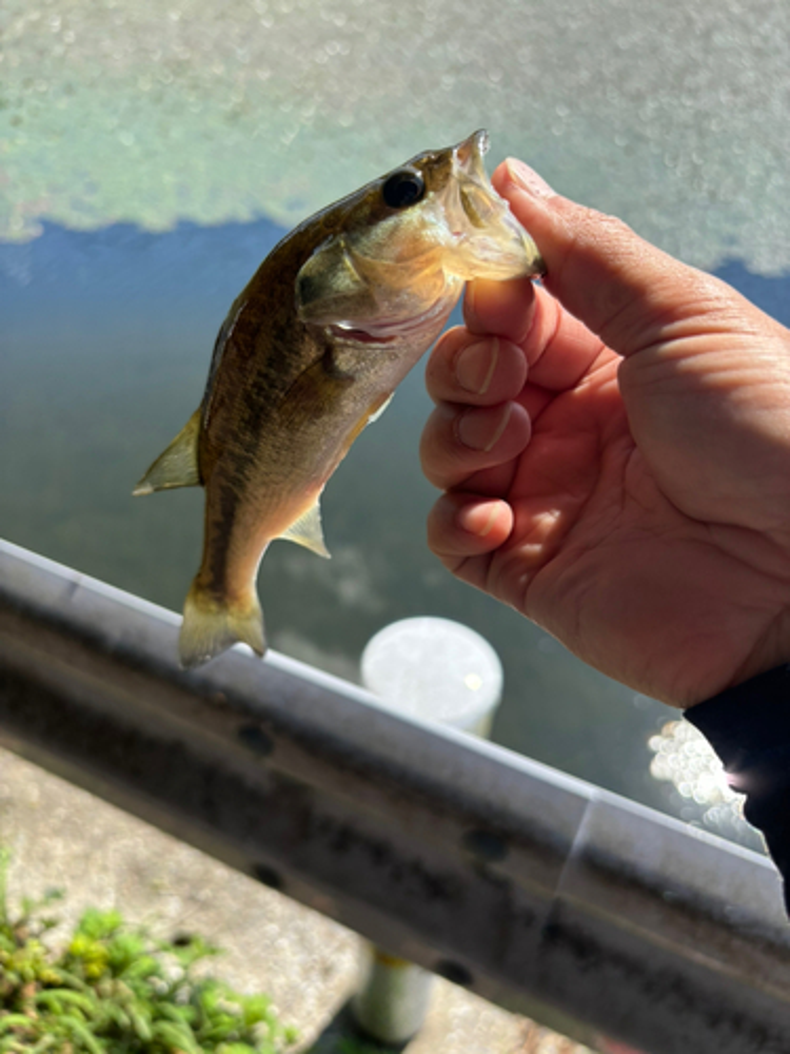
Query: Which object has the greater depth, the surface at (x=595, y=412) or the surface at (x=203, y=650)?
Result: surface at (x=595, y=412)
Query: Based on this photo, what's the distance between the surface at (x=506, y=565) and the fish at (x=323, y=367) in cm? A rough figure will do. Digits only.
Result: 10
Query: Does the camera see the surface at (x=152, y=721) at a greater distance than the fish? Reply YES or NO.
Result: YES
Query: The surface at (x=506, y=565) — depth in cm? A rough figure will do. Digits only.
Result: 29
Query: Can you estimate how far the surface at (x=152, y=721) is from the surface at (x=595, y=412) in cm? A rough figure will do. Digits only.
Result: 15
